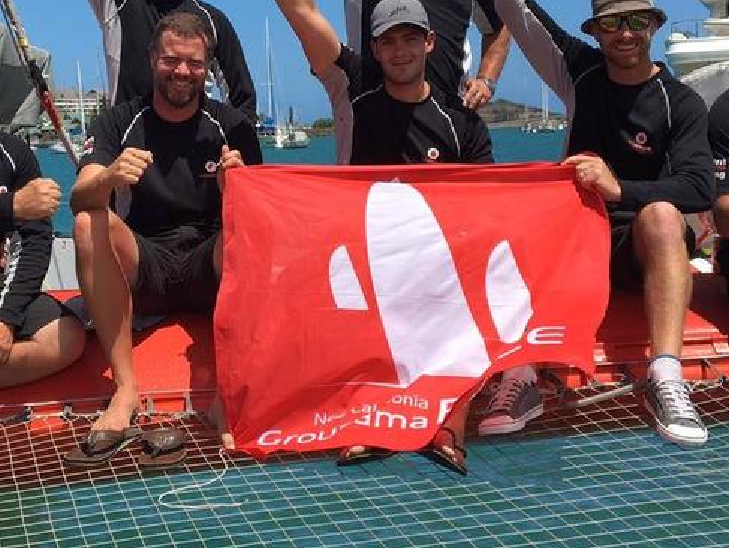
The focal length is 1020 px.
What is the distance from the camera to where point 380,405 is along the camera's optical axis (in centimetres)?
420

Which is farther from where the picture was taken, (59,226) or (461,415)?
(59,226)

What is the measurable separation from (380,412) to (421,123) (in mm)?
1446

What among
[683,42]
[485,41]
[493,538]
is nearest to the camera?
[493,538]

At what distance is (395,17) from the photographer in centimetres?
446

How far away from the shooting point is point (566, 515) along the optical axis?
13.5 ft

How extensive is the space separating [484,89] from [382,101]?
0.69 meters

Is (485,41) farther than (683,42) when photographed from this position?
No

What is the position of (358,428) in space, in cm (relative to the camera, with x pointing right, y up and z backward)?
(-3, -60, -413)

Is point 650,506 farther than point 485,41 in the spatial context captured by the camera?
No

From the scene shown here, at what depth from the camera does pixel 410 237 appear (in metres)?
4.49

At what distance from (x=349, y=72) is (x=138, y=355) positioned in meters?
1.71

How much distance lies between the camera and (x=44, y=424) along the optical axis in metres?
4.32

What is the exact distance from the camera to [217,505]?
158 inches

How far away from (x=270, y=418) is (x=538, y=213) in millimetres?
1491

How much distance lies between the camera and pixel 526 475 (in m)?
4.35

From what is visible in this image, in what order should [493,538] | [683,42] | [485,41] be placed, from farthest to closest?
[683,42] → [485,41] → [493,538]

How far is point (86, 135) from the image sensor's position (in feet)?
15.3

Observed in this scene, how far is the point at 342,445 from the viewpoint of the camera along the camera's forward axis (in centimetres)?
410

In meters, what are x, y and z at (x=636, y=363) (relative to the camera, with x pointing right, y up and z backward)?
(1.24, -0.40, -4.95)

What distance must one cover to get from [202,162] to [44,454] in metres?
1.45

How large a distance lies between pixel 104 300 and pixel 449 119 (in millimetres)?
1847

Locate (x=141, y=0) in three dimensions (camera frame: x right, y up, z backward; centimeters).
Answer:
(-114, 139, -505)
